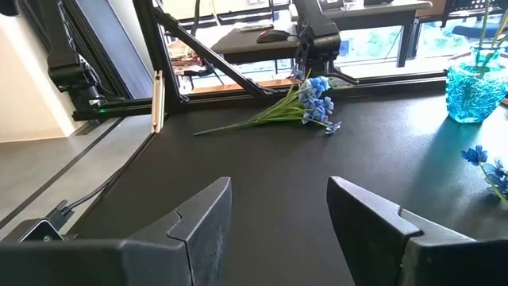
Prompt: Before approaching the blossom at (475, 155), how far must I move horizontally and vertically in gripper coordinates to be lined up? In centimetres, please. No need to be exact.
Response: In the gripper's frame, pointing the fingers straight at the blossom at (475, 155) calls for a shift of 27 centimetres right and 7 centimetres down.

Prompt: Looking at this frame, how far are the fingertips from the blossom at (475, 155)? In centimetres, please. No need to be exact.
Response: The straight-line distance between the gripper tips and the blossom at (475, 155) is 34 centimetres.

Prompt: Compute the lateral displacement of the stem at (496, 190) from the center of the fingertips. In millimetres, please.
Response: The side offset from the fingertips to the stem at (496, 190) works out to 269 millimetres right.

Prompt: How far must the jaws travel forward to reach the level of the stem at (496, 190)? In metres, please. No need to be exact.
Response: The approach-axis offset between the TCP and the stem at (496, 190) is 0.17 metres.

